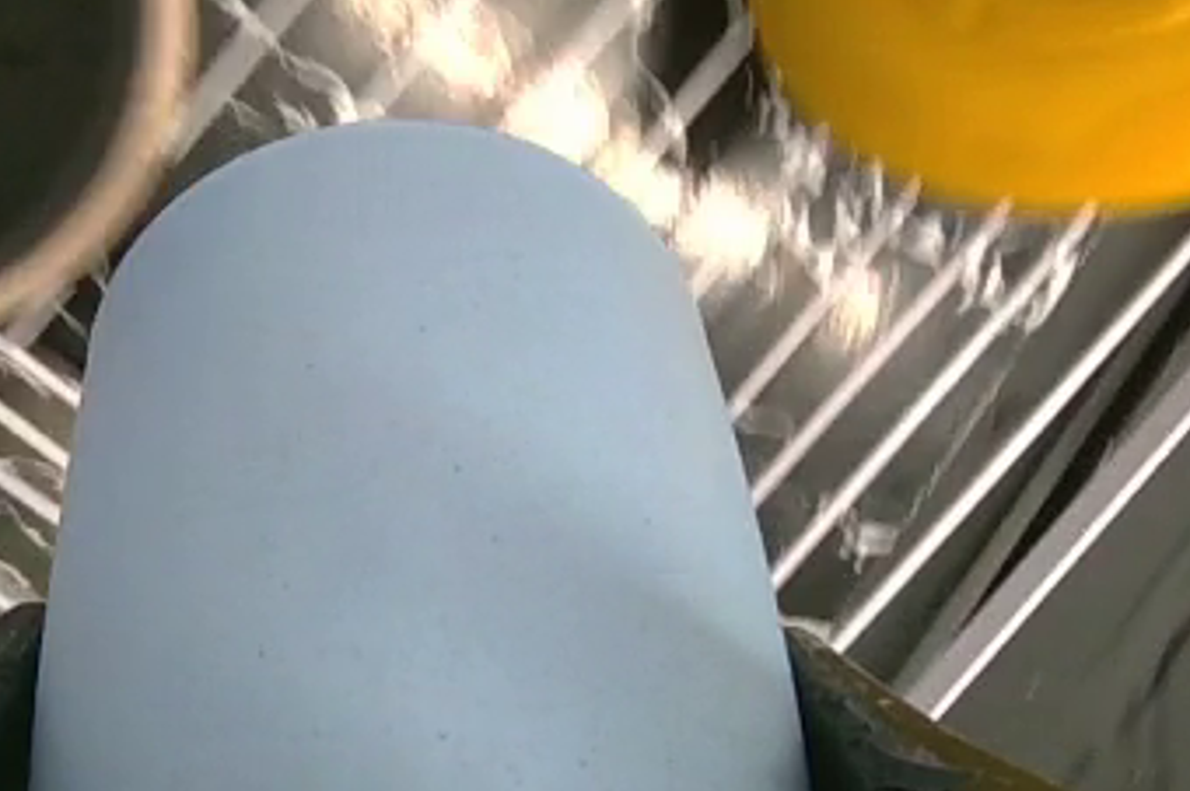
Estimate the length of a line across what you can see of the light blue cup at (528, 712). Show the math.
True span ≈ 6.7 cm
Edges: (36, 712), (796, 712)
Span in pixels = 796 − 36 = 760 px
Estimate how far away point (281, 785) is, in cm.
10.3
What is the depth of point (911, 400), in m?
0.388
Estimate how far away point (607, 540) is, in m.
0.120
